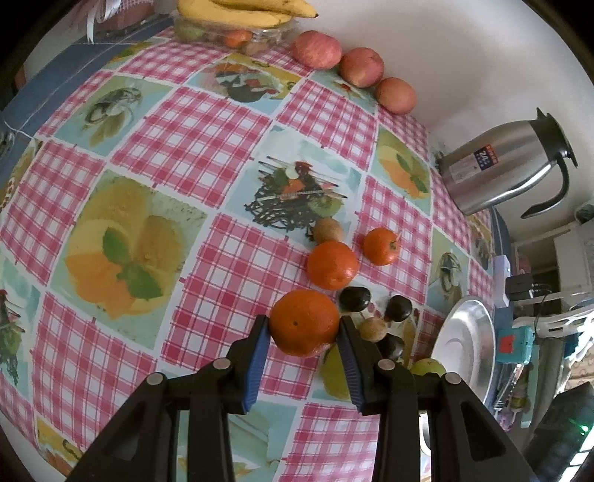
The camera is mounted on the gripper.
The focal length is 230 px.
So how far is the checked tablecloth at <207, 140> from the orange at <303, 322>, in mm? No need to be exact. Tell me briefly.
I get 182 mm.
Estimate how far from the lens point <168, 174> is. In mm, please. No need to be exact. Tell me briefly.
Roughly 159 mm from the viewpoint.
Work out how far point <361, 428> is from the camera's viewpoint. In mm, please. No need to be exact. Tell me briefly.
Around 180 mm.
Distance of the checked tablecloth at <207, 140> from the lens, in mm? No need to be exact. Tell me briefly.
Estimated at 178 mm.
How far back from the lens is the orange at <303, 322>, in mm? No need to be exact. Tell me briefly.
It's roughly 102 mm from the lens.
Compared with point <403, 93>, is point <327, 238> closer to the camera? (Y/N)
Y
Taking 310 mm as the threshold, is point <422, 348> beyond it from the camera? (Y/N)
N
